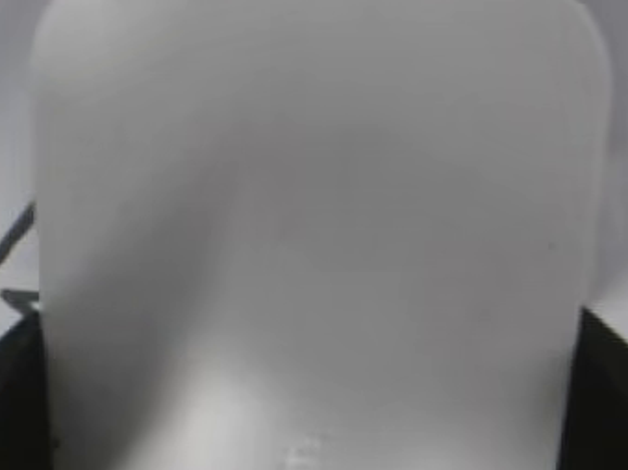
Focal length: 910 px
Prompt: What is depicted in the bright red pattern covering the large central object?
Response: It is plain grey, without a red pattern.

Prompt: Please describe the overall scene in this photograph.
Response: A smooth, plain grey object with rounded upper corners fills most of the view, with a soft shadow and a brighter patch on its surface. Dark shapes appear at the lower left and lower right edges, and the background is pale. The image is blurry, so the identity of the object is unclear.

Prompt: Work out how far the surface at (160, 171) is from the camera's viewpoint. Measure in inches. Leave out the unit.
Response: 4

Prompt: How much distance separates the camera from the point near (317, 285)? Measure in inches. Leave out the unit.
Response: 4

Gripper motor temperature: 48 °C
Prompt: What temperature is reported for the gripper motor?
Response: The gripper motor temperature is reported as 48 °C.

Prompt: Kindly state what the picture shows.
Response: The picture shows a blurry close view of a smooth grey object with rounded upper corners, with dark shapes at both lower edges of the frame.

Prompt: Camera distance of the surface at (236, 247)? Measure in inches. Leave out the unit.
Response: 4

